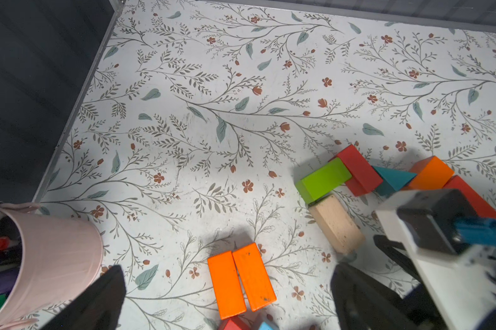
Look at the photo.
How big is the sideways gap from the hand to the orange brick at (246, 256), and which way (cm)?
Right: 2.3 centimeters.

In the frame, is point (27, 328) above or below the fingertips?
Below.

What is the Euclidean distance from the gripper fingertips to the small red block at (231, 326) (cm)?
About 17.2 centimeters.

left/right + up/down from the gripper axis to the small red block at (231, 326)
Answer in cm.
Right: 0.6 centimeters and down: 16.1 centimeters.

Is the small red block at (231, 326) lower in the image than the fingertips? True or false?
True.

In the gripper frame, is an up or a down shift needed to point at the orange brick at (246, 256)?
Down.

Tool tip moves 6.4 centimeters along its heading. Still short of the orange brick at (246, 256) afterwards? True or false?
True.

